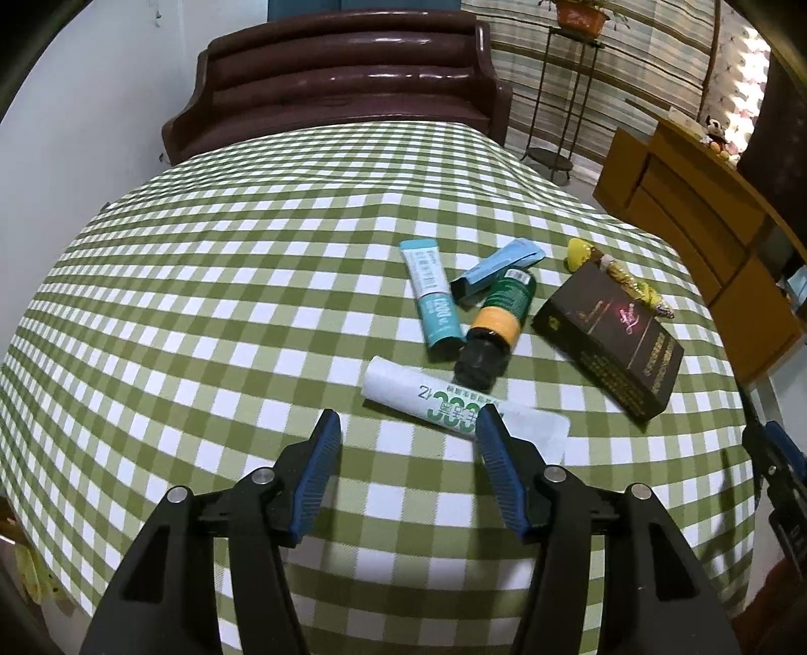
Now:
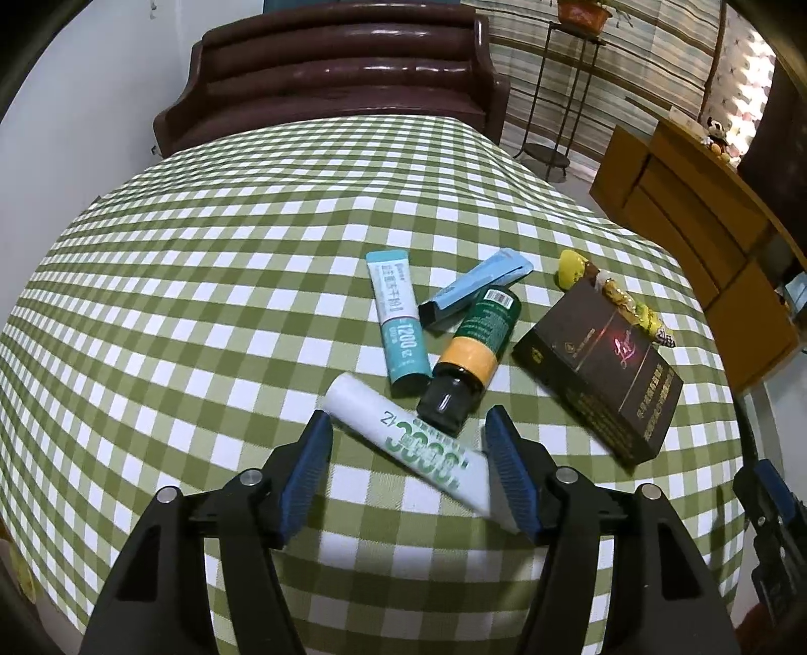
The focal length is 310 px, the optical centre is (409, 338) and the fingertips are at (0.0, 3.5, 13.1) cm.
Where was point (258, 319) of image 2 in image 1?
[301, 297]
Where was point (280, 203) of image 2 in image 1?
[311, 199]
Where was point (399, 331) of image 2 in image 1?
[435, 304]
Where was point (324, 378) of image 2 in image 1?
[366, 345]
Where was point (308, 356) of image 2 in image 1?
[351, 328]
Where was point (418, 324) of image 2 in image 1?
[450, 298]
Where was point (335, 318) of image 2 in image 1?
[374, 295]
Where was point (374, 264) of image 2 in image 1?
[408, 251]
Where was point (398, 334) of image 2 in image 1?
[434, 306]
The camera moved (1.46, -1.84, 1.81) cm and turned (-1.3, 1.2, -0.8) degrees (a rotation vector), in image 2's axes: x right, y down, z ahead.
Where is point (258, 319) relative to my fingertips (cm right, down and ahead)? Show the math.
Match in image 1: (301, 297)
Lens distortion: too large to triangulate
Depth: about 15.2 cm
Right of the camera: about -8.1 cm
Down from the camera: about -1.0 cm
Offset = (right, down, depth) - fingertips = (-8.1, -1.0, 15.2) - (0.0, 3.5, 13.1) = (-8.1, -4.5, 2.1) cm
If I closed now, would that point be between the fingertips? no
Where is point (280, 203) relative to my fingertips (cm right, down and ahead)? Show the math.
Match in image 1: (311, 199)
Lens distortion: too large to triangulate
Depth: about 21.0 cm
Right of the camera: about -10.0 cm
Down from the camera: about -10.5 cm
Offset = (right, down, depth) - fingertips = (-10.0, -10.5, 21.0) - (0.0, 3.5, 13.1) = (-10.0, -14.0, 7.9) cm
If I closed now, would that point be between the fingertips? no
